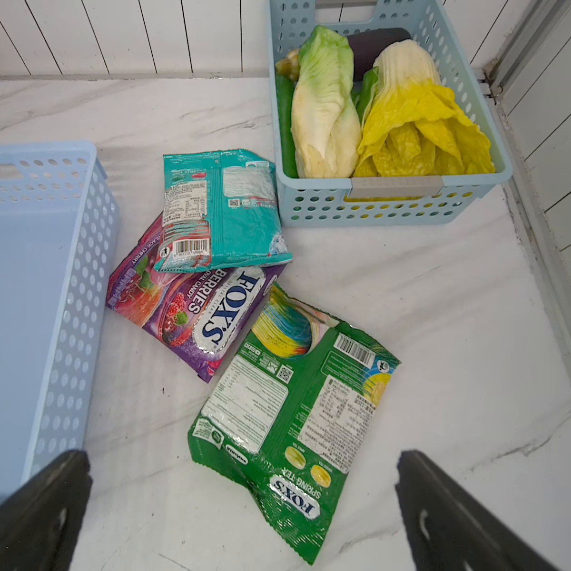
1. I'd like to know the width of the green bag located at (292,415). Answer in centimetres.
12.8 cm
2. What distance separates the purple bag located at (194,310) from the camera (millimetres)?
309 mm
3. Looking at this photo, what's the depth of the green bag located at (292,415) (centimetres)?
27.4 cm
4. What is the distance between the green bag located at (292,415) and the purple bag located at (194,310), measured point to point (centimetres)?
12.5 cm
